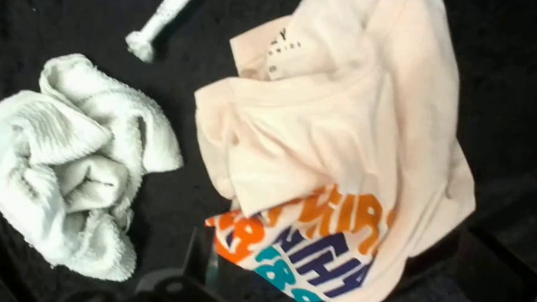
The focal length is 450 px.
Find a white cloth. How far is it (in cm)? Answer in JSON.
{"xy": [68, 157], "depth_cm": 34.7}
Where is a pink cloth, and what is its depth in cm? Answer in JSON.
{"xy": [332, 115], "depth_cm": 28.0}
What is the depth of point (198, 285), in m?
0.12
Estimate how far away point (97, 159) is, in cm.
36.9
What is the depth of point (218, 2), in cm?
33.4
